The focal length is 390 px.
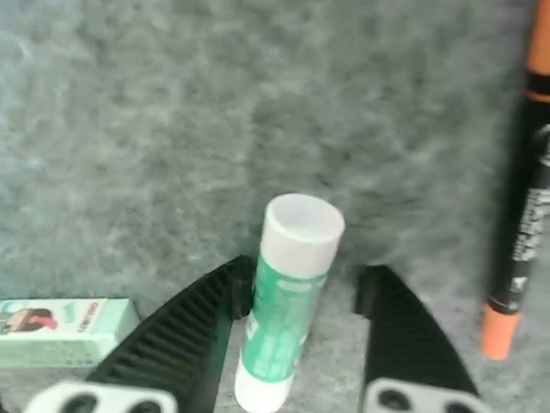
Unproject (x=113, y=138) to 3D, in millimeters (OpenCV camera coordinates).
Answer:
(-42, -17, 96)

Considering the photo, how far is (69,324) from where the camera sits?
0.12 m

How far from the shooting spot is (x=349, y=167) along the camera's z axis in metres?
0.10

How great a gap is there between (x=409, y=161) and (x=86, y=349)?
0.11 metres

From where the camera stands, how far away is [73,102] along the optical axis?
9.1 cm

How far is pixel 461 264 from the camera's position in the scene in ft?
0.40

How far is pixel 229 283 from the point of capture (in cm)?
10.8

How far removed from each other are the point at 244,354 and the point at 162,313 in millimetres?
36

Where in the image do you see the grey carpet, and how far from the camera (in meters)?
(171, 102), 0.091 meters

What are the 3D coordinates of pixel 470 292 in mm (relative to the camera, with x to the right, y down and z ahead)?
(61, 28, 127)

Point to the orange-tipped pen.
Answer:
[524,206]

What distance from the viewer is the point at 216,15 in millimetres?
81

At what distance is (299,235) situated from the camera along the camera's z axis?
90 millimetres

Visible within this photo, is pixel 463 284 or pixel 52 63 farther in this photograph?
pixel 463 284

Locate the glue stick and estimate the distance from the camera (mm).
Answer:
(284, 318), 106 mm

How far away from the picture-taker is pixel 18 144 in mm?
96

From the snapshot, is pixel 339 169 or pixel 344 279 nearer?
pixel 339 169

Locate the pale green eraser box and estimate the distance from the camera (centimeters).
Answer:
(64, 330), 11.6 centimeters

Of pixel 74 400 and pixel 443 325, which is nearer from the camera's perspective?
pixel 74 400

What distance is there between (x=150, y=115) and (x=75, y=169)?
26mm
